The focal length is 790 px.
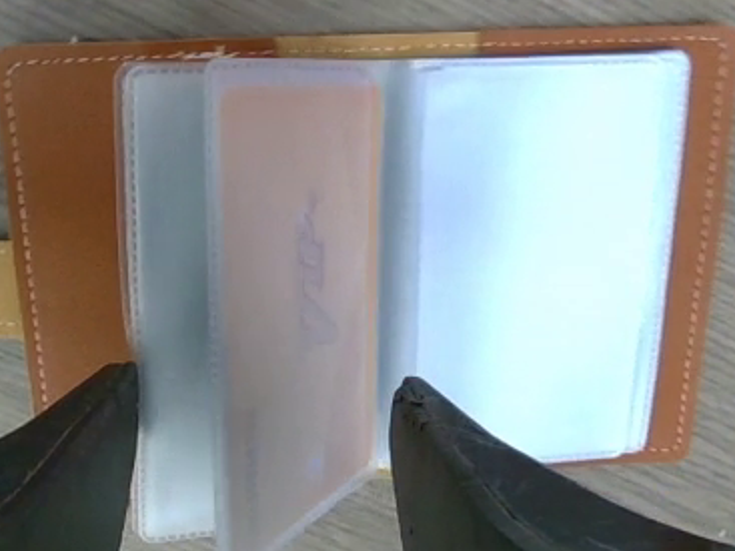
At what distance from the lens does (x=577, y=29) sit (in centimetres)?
17.6

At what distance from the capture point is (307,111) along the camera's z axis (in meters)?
0.14

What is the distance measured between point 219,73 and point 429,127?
5.8 centimetres

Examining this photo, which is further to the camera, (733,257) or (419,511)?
(733,257)

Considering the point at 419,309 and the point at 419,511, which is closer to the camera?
the point at 419,511

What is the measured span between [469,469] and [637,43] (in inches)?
4.70

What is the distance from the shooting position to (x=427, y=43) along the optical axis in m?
0.17

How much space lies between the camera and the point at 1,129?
0.16 meters

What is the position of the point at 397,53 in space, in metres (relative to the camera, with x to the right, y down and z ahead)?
(0.006, -0.047, 0.170)

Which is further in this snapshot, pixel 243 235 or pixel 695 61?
pixel 695 61

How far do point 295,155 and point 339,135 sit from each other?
15 millimetres

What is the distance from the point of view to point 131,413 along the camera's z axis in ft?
0.46

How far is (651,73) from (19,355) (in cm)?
15.5

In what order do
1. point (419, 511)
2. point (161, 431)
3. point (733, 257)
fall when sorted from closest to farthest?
point (419, 511) < point (161, 431) < point (733, 257)

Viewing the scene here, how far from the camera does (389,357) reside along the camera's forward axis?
180 mm

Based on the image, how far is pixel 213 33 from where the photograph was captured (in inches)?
6.44

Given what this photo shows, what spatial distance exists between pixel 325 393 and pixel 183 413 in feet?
0.10

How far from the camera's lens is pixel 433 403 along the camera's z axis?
128mm

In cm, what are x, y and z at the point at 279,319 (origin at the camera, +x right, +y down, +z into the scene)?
(-1.7, 0.8, 14.5)

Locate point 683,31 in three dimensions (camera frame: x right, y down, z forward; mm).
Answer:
(68, -53, 180)

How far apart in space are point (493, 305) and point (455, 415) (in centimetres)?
6.3

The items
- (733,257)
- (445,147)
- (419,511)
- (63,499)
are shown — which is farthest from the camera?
(733,257)

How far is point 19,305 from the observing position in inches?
6.51
